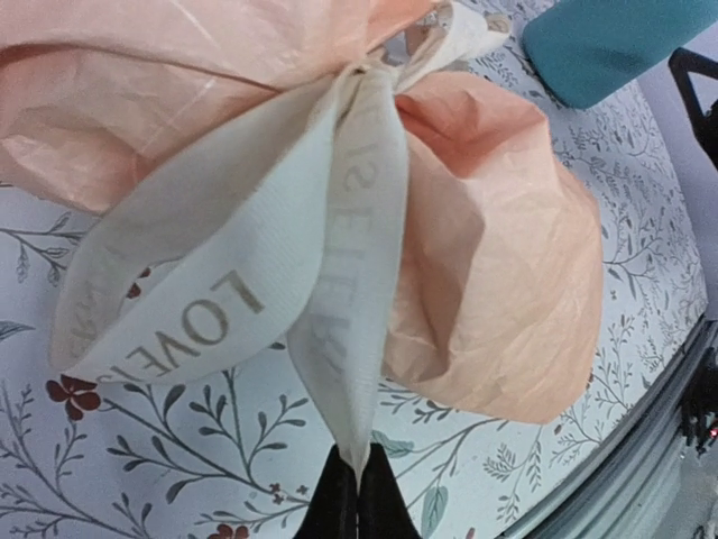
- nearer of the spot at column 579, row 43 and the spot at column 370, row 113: The spot at column 370, row 113.
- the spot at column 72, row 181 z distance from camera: 7.6 cm.
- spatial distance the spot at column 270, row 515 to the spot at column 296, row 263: 10.9 cm.
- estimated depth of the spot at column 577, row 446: 20.6 cm.
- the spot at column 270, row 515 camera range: 12.1 cm.
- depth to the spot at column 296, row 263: 7.4 cm.
